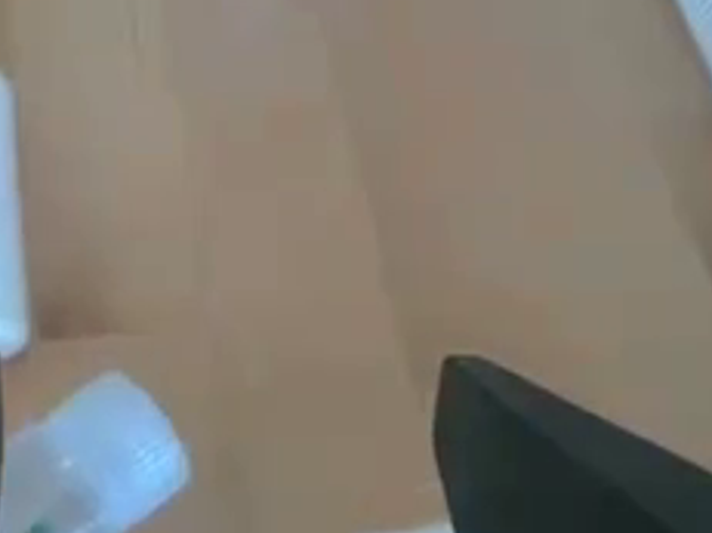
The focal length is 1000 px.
[request] how far away is the surface at (x=466, y=81) from the camera in this shot
[reply] 31.8cm
[request] What's the distance to the surface at (x=534, y=269) from the camera position?
[reply] 29.3cm
[request] I'm trying to figure out how much farther back the surface at (x=507, y=337) is than the surface at (x=20, y=405). Any idea?
[reply] 4.7cm
